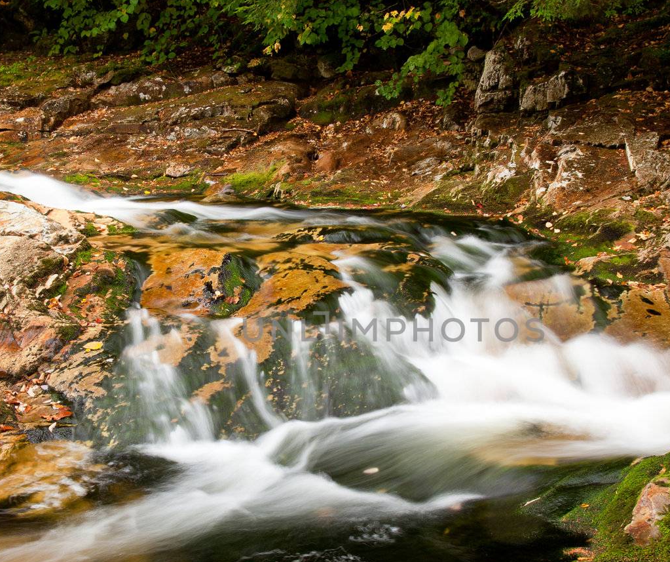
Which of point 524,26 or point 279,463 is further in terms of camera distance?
point 524,26

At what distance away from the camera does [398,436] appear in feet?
17.3

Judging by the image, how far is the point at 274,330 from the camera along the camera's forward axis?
6121 millimetres

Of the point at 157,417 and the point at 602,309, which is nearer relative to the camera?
the point at 157,417

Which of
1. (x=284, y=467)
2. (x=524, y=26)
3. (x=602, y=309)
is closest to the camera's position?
(x=284, y=467)

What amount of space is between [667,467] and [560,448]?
4.52 ft

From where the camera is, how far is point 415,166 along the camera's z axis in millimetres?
10268

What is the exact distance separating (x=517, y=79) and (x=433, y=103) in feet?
5.92

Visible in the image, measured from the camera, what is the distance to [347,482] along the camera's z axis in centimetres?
472

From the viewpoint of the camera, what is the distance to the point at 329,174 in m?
10.6

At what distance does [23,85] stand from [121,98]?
2.34 m

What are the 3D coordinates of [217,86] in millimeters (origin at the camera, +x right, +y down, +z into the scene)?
(-2379, -3959, 13454)

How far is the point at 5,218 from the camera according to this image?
6861mm

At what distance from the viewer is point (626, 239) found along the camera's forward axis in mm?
7206

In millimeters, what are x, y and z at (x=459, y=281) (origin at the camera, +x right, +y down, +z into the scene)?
(1444, 14, 7144)

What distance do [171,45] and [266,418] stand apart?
458 inches

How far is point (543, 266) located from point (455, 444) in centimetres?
307

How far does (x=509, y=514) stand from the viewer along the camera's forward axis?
12.4ft

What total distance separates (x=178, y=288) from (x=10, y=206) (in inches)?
81.3

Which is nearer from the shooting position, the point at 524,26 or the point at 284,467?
the point at 284,467

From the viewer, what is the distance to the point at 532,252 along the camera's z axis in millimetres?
7579

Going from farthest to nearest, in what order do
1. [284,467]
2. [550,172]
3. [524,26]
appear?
[524,26] → [550,172] → [284,467]

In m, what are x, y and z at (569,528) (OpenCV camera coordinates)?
(1.35, 1.43, 3.42)
